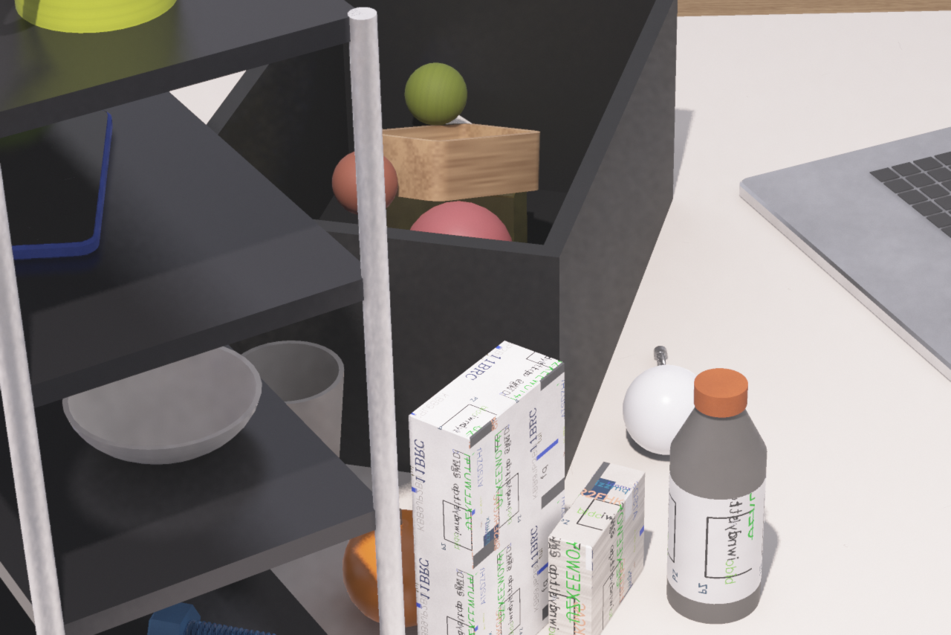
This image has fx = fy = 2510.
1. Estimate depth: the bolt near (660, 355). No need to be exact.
1.7 m, roughly.
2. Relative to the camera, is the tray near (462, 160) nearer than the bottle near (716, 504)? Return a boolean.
false
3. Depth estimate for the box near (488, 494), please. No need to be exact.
Looks like 1.3 m.
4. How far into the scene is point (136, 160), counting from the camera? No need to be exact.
That's 1.3 m.
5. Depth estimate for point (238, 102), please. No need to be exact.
Its depth is about 1.6 m.
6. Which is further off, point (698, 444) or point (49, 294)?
Probably point (698, 444).
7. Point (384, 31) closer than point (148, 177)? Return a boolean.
false
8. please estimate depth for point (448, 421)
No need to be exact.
It's about 1.3 m away.
